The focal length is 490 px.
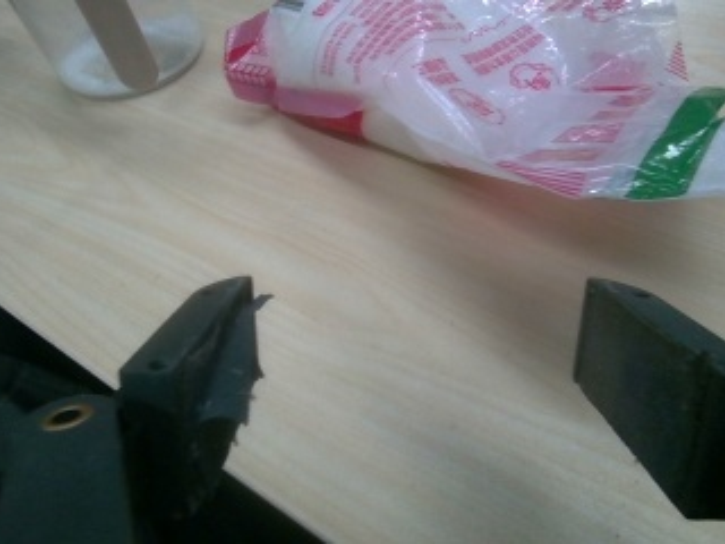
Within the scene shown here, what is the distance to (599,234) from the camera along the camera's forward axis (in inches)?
6.89

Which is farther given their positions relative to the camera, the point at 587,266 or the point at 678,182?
the point at 587,266

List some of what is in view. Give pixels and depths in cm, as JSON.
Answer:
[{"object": "bag", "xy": [504, 91], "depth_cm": 15.4}]

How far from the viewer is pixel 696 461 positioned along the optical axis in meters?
0.067

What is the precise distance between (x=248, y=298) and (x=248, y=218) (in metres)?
0.110

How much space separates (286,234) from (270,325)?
40 millimetres

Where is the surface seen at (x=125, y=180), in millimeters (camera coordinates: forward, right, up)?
(223, -107, 41)

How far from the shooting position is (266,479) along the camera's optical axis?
0.456 feet

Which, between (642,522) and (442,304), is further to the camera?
(442,304)

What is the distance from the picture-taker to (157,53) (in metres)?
0.266

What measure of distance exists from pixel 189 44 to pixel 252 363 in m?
0.240

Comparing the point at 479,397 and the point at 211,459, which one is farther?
the point at 479,397

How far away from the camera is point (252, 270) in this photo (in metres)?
0.184

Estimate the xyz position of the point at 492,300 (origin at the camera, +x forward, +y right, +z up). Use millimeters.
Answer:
(164, 44, -9)

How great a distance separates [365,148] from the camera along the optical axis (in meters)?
0.216

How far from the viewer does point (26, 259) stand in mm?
201

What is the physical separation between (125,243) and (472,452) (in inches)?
6.06

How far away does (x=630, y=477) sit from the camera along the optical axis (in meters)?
0.128
